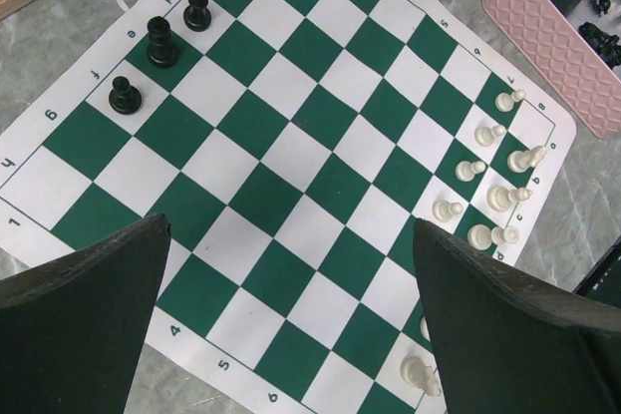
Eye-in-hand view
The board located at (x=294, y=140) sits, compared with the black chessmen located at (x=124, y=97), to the right in the photo.
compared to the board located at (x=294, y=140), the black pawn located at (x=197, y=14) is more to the left in this shot.
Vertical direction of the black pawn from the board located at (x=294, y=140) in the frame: up
